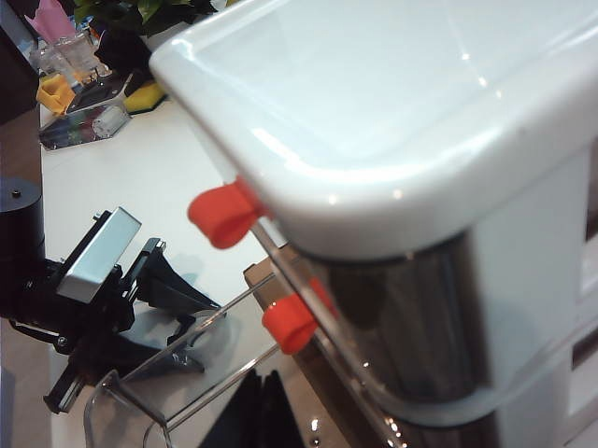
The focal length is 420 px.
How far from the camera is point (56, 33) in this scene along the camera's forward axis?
5.159 ft

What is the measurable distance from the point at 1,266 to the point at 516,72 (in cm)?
33.0

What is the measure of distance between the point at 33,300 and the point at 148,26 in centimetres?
62.8

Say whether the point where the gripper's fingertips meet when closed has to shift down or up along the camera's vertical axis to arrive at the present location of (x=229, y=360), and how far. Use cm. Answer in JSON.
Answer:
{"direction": "down", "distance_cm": 7.7}

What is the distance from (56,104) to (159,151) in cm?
61.7

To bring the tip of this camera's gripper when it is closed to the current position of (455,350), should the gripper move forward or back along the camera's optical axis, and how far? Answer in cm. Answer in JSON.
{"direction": "back", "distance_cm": 2.4}

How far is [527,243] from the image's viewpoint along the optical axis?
63mm

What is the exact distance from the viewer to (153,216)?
22.70 inches

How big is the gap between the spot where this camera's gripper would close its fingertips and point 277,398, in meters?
0.01

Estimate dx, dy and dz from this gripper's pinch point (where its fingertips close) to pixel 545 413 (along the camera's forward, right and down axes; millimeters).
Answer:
(4, 65, 8)

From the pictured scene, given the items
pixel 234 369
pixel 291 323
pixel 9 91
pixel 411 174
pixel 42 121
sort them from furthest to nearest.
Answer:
pixel 9 91, pixel 42 121, pixel 234 369, pixel 291 323, pixel 411 174

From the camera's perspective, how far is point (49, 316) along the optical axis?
0.31 meters

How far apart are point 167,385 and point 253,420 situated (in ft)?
1.00

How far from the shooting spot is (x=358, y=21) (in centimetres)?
10.0

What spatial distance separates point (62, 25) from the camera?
5.198 ft

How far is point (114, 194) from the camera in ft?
2.19

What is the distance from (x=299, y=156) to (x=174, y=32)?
84.9cm

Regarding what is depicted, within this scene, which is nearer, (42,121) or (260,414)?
(260,414)

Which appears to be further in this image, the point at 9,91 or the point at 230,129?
the point at 9,91

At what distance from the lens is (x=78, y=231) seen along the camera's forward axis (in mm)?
618

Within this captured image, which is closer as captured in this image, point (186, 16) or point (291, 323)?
point (291, 323)

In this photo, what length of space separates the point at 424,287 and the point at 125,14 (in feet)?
2.94

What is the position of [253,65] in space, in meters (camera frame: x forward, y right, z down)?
(0.102, -0.012, -0.038)

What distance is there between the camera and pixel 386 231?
5.3 centimetres

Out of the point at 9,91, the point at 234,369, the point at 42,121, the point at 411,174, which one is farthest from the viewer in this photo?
the point at 9,91

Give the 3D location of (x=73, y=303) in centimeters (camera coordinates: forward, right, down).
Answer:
(31.7, -17.1, 6.0)

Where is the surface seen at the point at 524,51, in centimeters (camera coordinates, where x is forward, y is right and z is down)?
(6.3, 3.3, -2.5)
